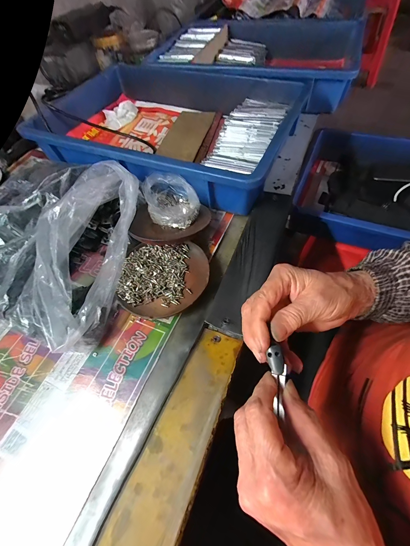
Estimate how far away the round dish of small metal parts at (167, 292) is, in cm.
29.7
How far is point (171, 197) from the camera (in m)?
0.315
